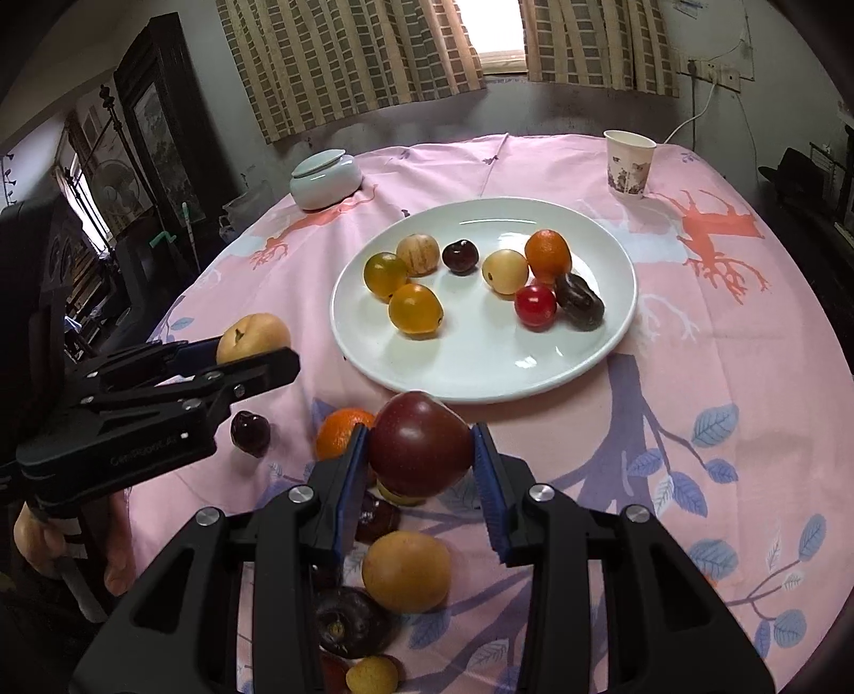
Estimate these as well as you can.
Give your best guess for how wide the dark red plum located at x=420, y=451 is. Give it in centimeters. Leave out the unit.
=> 3.7
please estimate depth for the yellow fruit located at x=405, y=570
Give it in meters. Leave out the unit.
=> 0.129
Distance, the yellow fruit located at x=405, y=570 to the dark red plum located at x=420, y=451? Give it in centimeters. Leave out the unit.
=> 7.5
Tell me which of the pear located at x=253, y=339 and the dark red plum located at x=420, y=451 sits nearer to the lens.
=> dark red plum
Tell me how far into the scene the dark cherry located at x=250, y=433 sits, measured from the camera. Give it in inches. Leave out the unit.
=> 8.6
